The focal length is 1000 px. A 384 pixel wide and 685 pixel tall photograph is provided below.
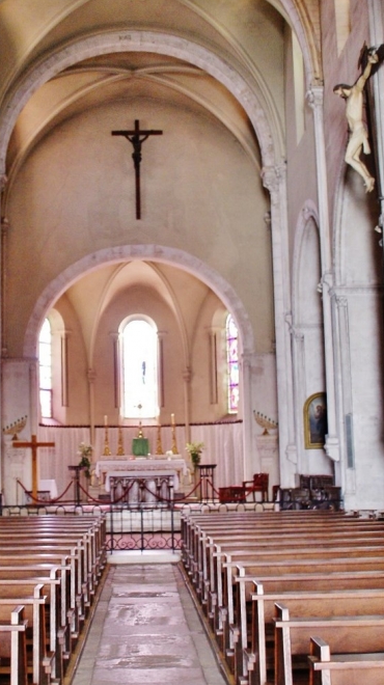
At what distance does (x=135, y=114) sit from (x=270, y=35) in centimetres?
599

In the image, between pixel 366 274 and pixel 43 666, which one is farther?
pixel 366 274

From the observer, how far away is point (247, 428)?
82.6 ft

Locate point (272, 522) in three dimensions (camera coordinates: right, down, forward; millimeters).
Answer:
(895, 2019, 11318)

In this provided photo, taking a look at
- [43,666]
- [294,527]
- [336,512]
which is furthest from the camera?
[336,512]

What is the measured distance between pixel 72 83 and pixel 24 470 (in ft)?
32.8

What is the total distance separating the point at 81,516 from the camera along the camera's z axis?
14.8m

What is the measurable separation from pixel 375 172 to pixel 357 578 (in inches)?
333

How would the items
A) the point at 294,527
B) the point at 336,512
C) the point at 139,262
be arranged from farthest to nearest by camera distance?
the point at 139,262
the point at 336,512
the point at 294,527

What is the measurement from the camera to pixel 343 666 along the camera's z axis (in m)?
3.36

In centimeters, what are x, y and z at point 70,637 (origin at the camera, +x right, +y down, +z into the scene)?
(-97, 234, 790)

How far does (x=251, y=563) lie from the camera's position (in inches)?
278

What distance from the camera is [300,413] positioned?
2074 centimetres

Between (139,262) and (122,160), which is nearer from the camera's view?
(122,160)

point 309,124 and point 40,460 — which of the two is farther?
point 40,460

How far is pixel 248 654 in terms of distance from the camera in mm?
6000

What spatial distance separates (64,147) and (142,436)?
949 cm

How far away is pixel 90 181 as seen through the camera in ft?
87.9

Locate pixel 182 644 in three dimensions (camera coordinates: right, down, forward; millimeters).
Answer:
(-85, 2485, 8282)

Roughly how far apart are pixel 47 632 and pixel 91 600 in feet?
15.0

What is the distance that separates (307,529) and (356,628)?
6.13m

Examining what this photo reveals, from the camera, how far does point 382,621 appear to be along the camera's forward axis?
421 centimetres

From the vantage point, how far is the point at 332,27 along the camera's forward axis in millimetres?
16626
